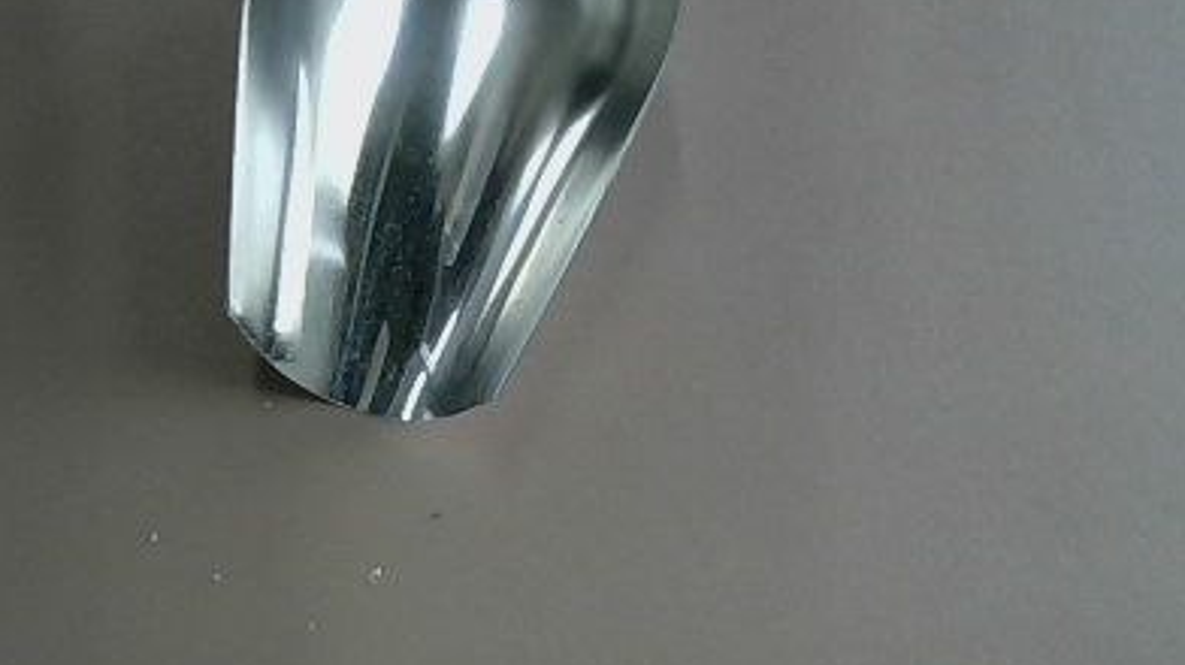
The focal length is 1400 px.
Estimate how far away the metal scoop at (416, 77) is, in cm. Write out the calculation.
Real span ≈ 9.4 cm
Opposite edges: (235, 69), (652, 89)
Apparent span = √((652 − 235)² + (89 − 69)²) = 417 px
Depth = focal length × real span ÷ apparent span = 1400 × 9.4 ÷ 417 = 31.6 cm
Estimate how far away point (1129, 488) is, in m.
0.344
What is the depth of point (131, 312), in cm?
35.0
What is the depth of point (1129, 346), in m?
0.345
